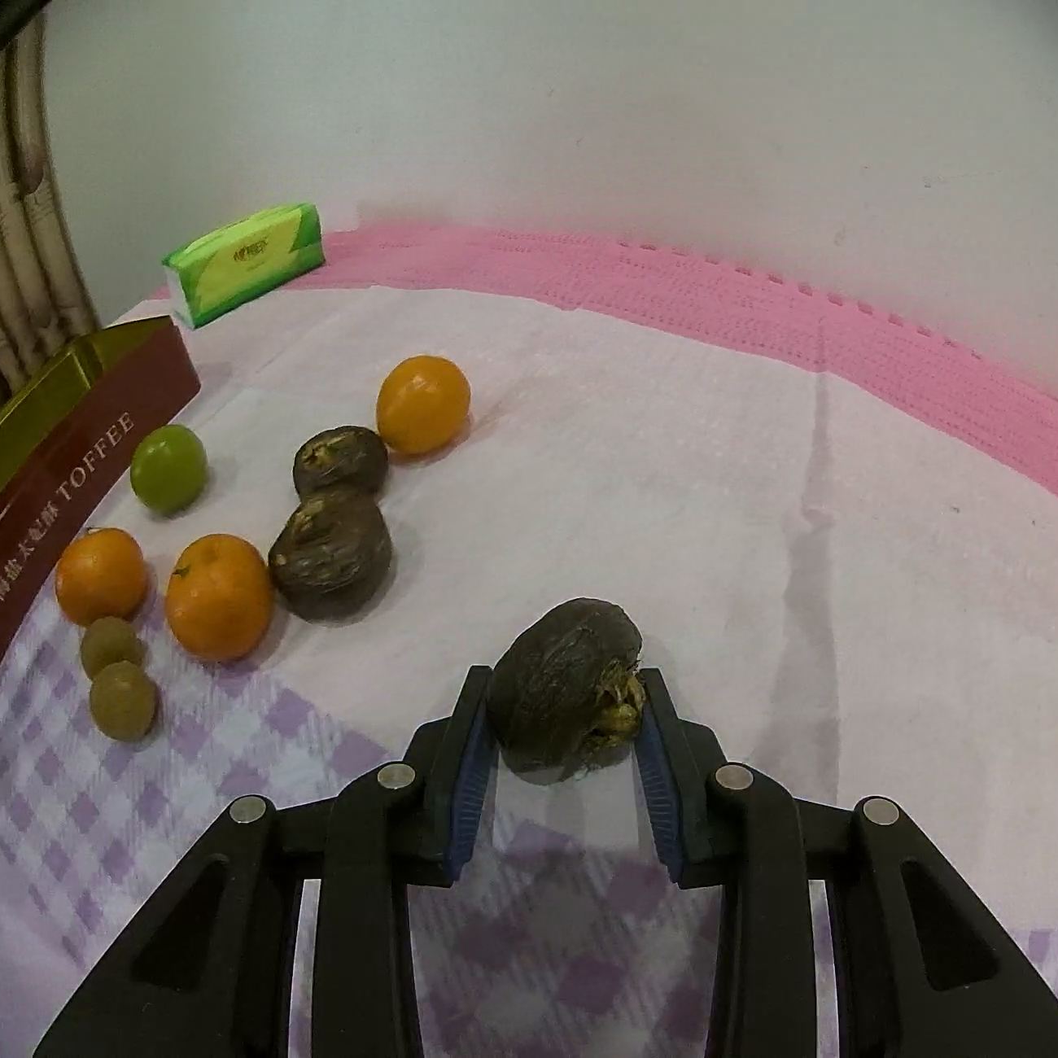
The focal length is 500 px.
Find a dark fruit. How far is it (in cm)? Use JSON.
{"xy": [566, 696], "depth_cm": 9.7}
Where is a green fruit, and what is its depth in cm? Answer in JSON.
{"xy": [168, 465], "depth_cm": 15.5}
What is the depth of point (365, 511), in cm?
14.3
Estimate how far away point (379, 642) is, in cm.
13.9
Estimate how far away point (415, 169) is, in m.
0.358
